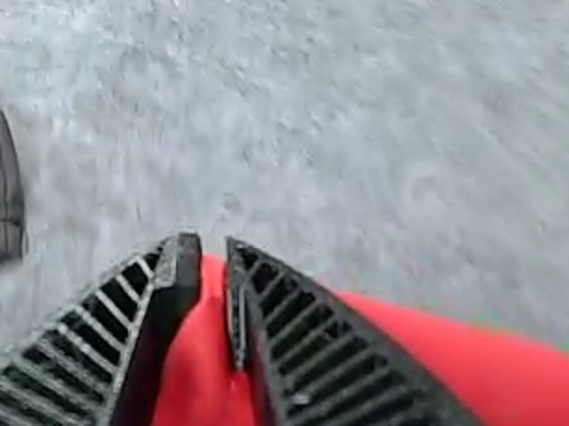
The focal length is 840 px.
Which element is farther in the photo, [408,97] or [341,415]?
[408,97]

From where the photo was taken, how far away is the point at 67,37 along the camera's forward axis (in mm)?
308

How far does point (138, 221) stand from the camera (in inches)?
11.23

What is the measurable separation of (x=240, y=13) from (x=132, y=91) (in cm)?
5.5

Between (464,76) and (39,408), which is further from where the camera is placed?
(464,76)

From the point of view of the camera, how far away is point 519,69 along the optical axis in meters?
0.326

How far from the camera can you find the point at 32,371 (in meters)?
0.098

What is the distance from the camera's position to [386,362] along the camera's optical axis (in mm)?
104

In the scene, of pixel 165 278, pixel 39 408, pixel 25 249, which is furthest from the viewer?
pixel 25 249

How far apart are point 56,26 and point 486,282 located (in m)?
0.180

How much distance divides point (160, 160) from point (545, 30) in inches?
6.34

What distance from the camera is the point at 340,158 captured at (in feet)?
0.999

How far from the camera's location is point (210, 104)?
30.7cm

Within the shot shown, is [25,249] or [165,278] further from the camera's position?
[25,249]

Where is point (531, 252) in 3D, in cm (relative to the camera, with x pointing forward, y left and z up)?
(29.7, -8.4, -1.3)

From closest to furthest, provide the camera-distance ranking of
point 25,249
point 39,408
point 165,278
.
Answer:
point 39,408 < point 165,278 < point 25,249

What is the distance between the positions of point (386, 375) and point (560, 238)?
0.216 metres

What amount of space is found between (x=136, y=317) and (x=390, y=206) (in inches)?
7.60

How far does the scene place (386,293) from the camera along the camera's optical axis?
288mm

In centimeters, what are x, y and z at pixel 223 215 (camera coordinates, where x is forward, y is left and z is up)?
(29.1, 2.1, -0.1)

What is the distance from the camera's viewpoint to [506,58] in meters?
0.327

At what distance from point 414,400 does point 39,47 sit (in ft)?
0.805

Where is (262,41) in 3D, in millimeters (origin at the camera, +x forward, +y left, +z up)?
(320, 8, 66)
